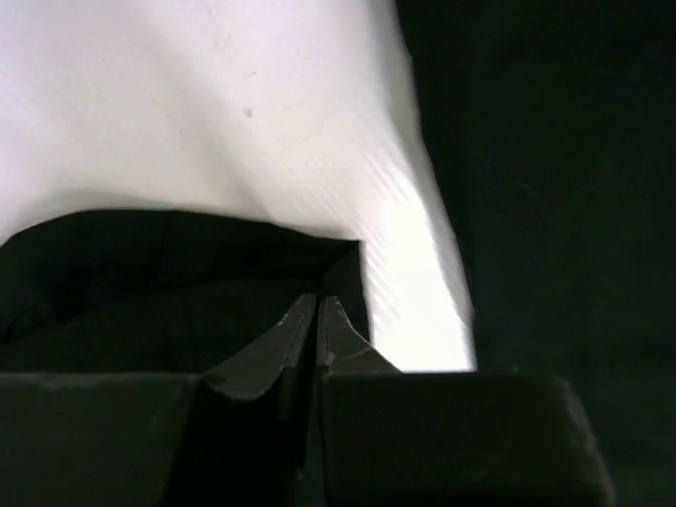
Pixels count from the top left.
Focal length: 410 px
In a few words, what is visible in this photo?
Dark fabric, pale fabric-like material and gripper fingers
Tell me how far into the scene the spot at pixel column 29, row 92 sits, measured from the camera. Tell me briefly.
The depth is 15.5 centimeters.
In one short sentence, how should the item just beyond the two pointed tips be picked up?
It should be pinched gently at its corner and lifted slowly.
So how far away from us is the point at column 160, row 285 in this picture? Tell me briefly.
Roughly 18.3 centimeters from the viewpoint.
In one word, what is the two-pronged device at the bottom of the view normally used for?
Grasping
